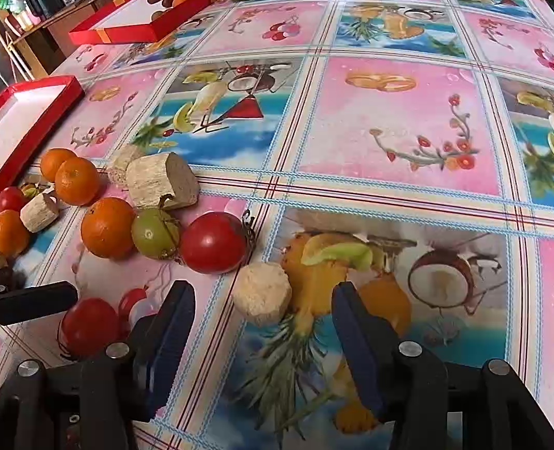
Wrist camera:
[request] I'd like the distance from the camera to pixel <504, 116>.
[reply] 6.9 inches
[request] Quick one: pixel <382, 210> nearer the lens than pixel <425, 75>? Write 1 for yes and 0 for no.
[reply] 1
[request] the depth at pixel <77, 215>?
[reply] 8.1 inches
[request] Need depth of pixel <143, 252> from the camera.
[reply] 6.3 inches
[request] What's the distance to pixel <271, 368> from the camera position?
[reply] 5.1 inches
